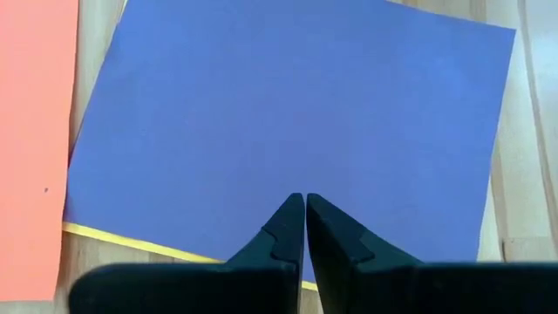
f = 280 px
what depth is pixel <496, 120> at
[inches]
9.0 in, roughly.
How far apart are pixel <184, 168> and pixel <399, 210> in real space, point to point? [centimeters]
16.5 cm or so.
